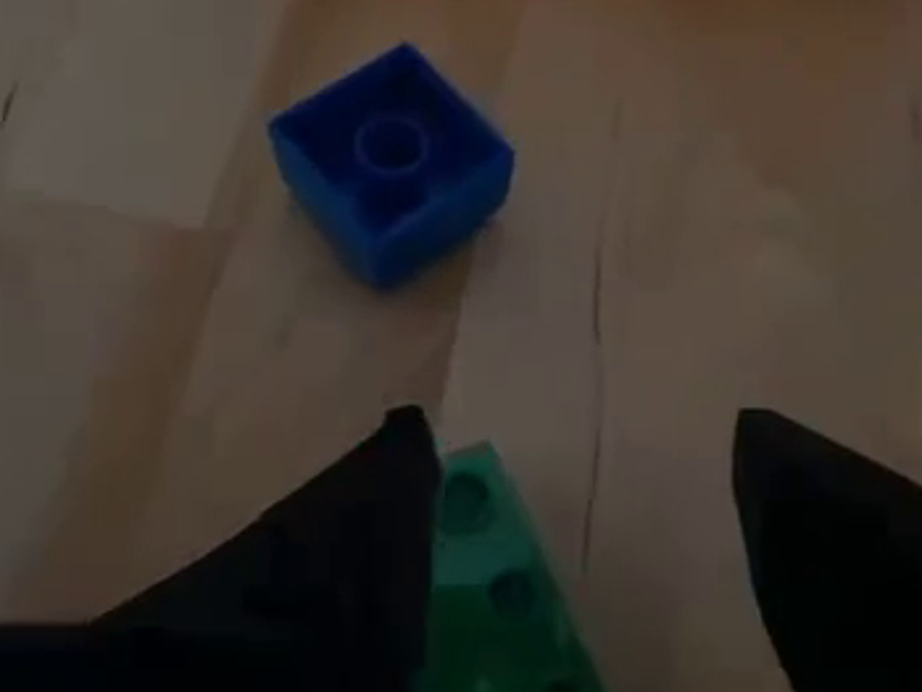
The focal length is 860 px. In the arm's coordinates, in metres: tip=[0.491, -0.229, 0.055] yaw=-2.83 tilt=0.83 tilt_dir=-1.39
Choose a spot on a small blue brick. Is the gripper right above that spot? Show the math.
Small blue brick: pixel (391, 159)
Spot straight below the gripper: (534, 535)
Offset right in the image: about -0.029 m
Offset up in the image: about 0.063 m
Image right, in the arm's axes = (cos(yaw), sin(yaw)) = (cos(-2.83), sin(-2.83)) = (-0.952, -0.307)
Image up, in the arm's axes = (-sin(yaw), cos(yaw)) = (0.307, -0.952)
Move = offset right * image right + offset up * image up = -0.029 * (-0.952, -0.307) + 0.063 * (0.307, -0.952) = (0.047, -0.051) m
Target = tip + move = (0.491, -0.229) + (0.047, -0.051) = (0.538, -0.280) m
Distance to move = sqrt(0.047^2 + (-0.051)^2) = 0.069 m
Lined up (within 0.02 m)? 0.069 >= 0.02, so no
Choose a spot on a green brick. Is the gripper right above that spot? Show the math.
Green brick: pixel (496, 614)
Spot straight below the gripper: (534, 535)
Offset right in the image: about -0.008 m
Offset up in the image: about -0.015 m
Image right, in the arm's axes = (cos(yaw), sin(yaw)) = (cos(-2.83), sin(-2.83)) = (-0.952, -0.307)
Image up, in the arm's axes = (-sin(yaw), cos(yaw)) = (0.307, -0.952)
Move = offset right * image right + offset up * image up = -0.008 * (-0.952, -0.307) + (-0.015) * (0.307, -0.952) = (0.003, 0.017) m
Target = tip + move = (0.491, -0.229) + (0.003, 0.017) = (0.494, -0.212) m
Distance to move = sqrt(0.003^2 + 0.017^2) = 0.017 m
Lined up (within 0.02 m)? 0.017 < 0.02, so yes
